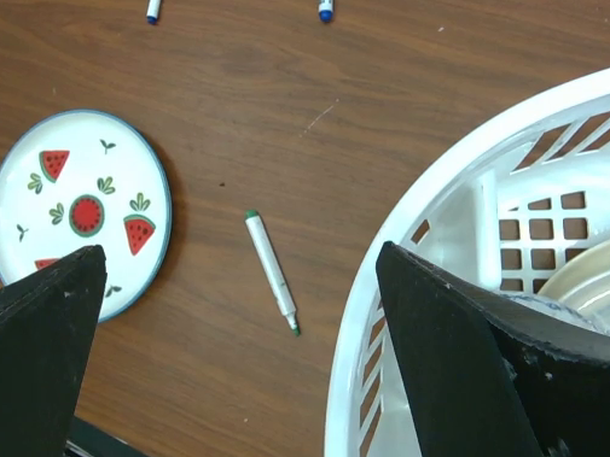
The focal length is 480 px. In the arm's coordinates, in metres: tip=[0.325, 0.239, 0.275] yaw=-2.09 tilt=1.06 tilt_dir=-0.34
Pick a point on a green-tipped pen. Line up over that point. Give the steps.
Green-tipped pen: pixel (271, 271)
Spot straight below the gripper: (339, 264)
Offset right in the image ≈ -0.057 m
Offset up in the image ≈ -0.005 m
Image right, in the arm's axes = (cos(yaw), sin(yaw)) = (cos(-2.09), sin(-2.09)) = (-0.496, -0.868)
Image up, in the arm's axes = (-sin(yaw), cos(yaw)) = (0.868, -0.496)
Move = offset right × image right + offset up × image up = -0.057 × (-0.496, -0.868) + (-0.005) × (0.868, -0.496) = (0.024, 0.052) m
Target = tip + move = (0.325, 0.239) + (0.024, 0.052) = (0.349, 0.291) m
Length of the move = √(0.024² + 0.052²) = 0.057 m
Lined up already (within 0.02 m)? 0.057 ≥ 0.02, so no
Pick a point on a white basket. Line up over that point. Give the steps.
White basket: pixel (524, 123)
Spot straight below the gripper: (339, 264)
Offset right in the image ≈ 0.105 m
Offset up in the image ≈ 0.061 m
Image right, in the arm's axes = (cos(yaw), sin(yaw)) = (cos(-2.09), sin(-2.09)) = (-0.496, -0.868)
Image up, in the arm's axes = (-sin(yaw), cos(yaw)) = (0.868, -0.496)
Move = offset right × image right + offset up × image up = 0.105 × (-0.496, -0.868) + 0.061 × (0.868, -0.496) = (0.001, -0.121) m
Target = tip + move = (0.325, 0.239) + (0.001, -0.121) = (0.326, 0.118) m
Length of the move = √(0.001² + (-0.121)²) = 0.121 m
Lined up already (within 0.02 m)? 0.121 ≥ 0.02, so no
